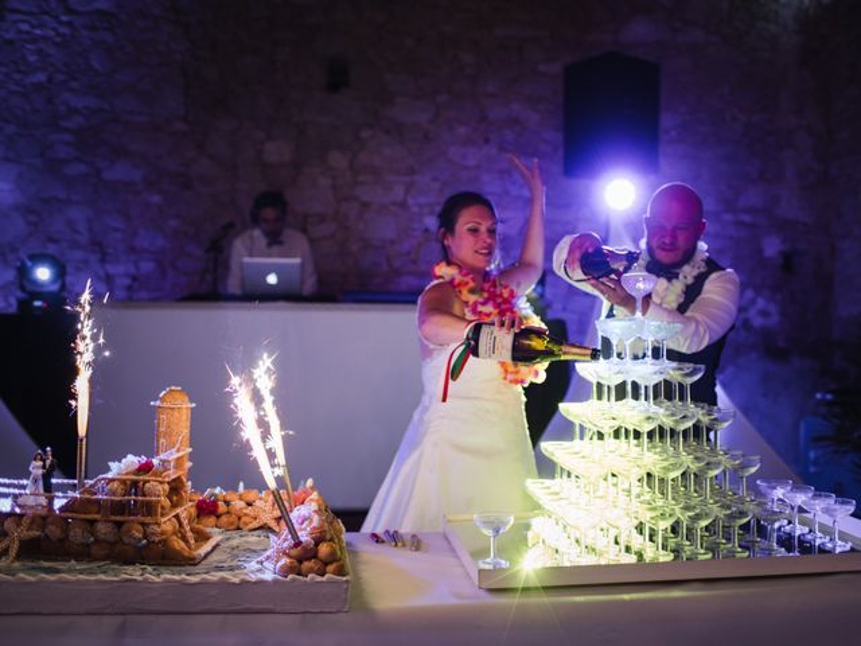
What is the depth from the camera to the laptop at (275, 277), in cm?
430.1
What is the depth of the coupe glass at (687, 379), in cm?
177.3
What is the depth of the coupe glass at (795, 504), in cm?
174.9
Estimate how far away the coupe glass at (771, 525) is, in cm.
170.0
